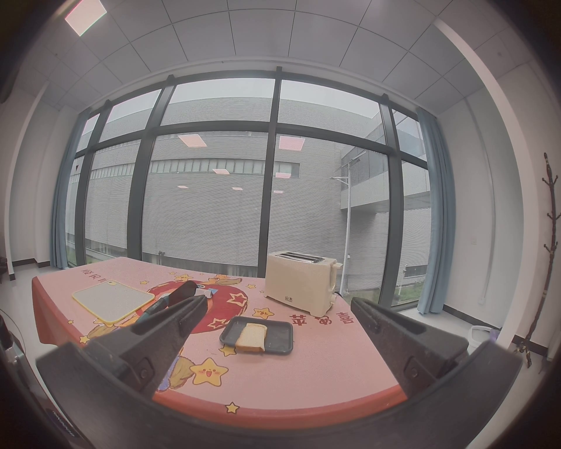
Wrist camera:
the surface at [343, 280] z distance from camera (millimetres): 1541
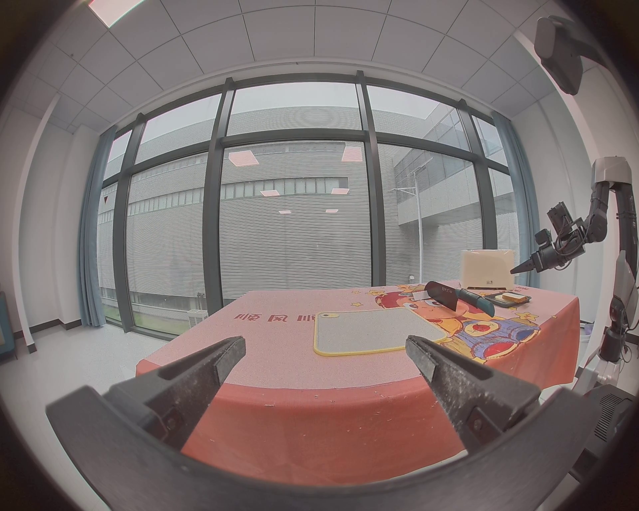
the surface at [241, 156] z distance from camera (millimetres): 1486
